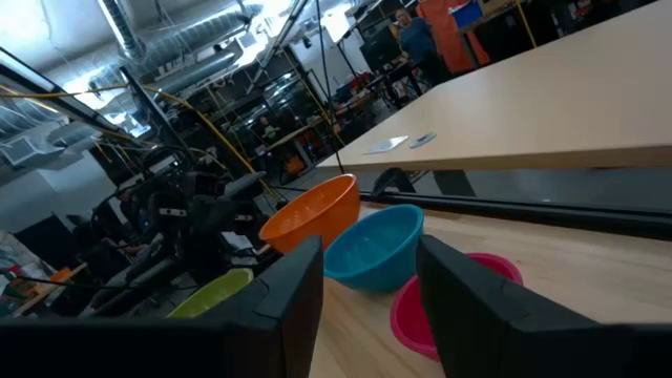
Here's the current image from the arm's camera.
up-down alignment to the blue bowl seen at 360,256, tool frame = 21.0 cm down
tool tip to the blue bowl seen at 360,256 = 39.7 cm
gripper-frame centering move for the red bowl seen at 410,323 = 5.6 cm to the right and 17.1 cm down
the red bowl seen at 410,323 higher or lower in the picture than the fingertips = lower
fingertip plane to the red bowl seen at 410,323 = 15.6 cm
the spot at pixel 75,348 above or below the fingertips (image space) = below
